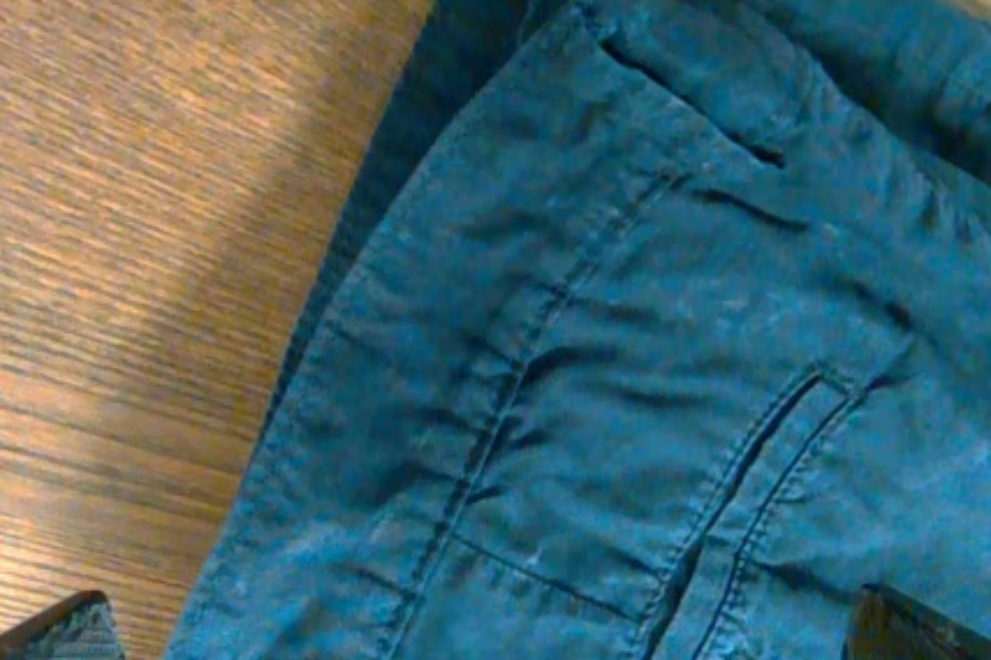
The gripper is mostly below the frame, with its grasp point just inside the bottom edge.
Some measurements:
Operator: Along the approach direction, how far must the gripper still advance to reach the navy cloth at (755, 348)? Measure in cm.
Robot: 10cm.
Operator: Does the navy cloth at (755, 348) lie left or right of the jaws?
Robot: Right.
